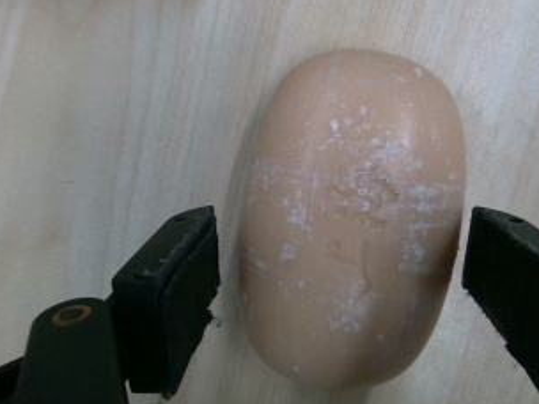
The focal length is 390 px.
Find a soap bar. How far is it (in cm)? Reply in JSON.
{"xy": [350, 215], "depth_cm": 7.8}
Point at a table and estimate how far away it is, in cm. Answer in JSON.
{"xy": [66, 101], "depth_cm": 11.6}
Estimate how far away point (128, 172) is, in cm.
11.8
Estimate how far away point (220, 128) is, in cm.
11.7
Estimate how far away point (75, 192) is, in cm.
11.8
